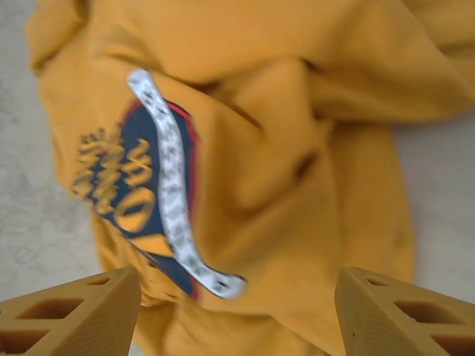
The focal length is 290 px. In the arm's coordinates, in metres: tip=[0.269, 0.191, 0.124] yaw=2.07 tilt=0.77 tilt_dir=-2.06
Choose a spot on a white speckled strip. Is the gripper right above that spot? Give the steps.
White speckled strip: at (174, 200)
Going straight down, the gripper lands at: (286, 263)
Offset right in the picture: about -0.052 m
Offset up in the picture: about 0.030 m
Picture right, in the arm's axes = (cos(yaw), sin(yaw)) = (cos(2.07), sin(2.07)) = (-0.479, 0.878)
Picture up, in the arm's axes = (-sin(yaw), cos(yaw)) = (-0.878, -0.479)
Move = offset right * picture right + offset up * picture up = -0.052 * (-0.479, 0.878) + 0.030 * (-0.878, -0.479) = (-0.001, -0.060) m
New position = tip + move = (0.269, 0.191) + (-0.001, -0.060) = (0.268, 0.131) m
Length of the move = sqrt((-0.001)^2 + (-0.060)^2) = 0.060 m
Lined up (within 0.02 m)? 0.060 >= 0.02, so no
